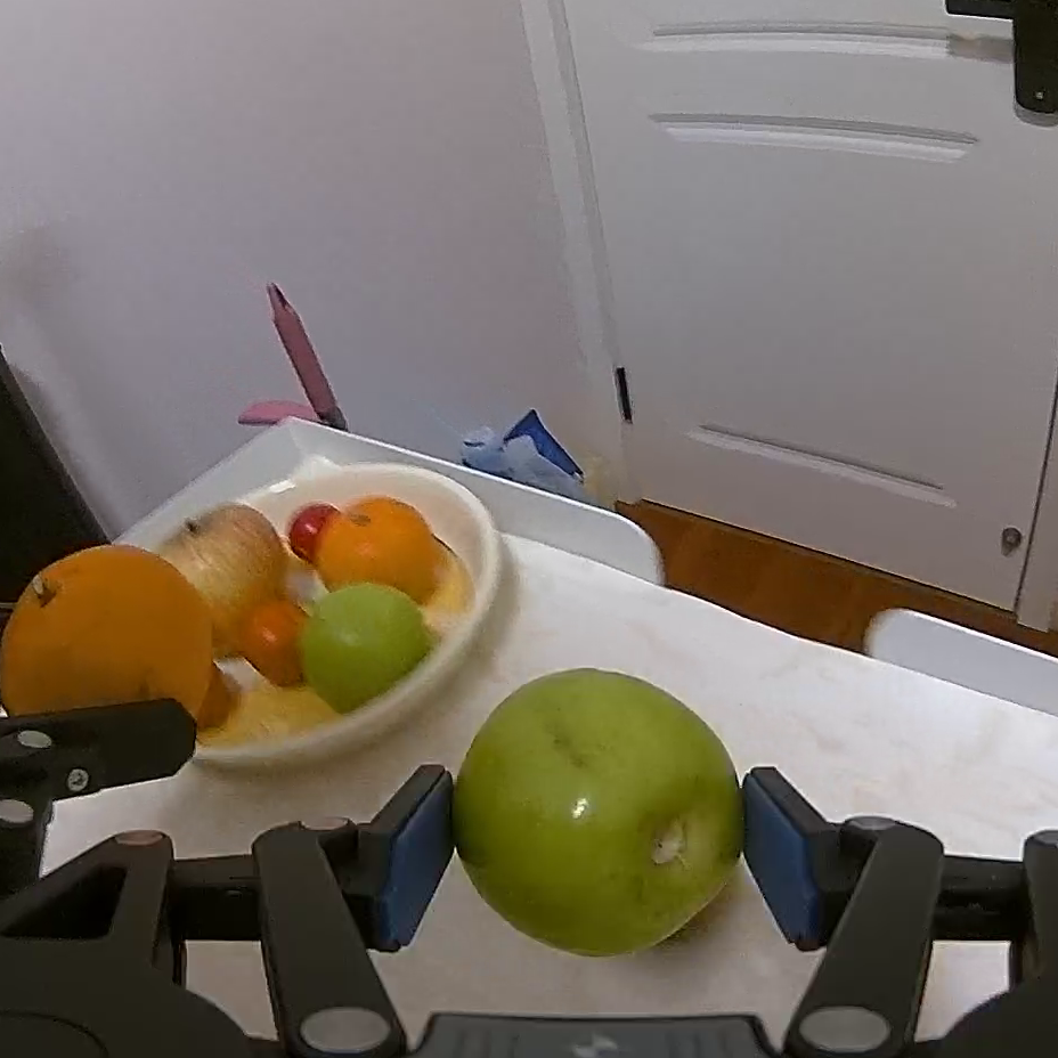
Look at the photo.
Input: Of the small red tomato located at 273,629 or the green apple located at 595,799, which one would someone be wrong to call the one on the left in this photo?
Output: The green apple.
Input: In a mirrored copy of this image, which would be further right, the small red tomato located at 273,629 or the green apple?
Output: The small red tomato.
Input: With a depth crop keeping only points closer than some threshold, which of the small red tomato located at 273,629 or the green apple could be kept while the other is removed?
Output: The green apple.
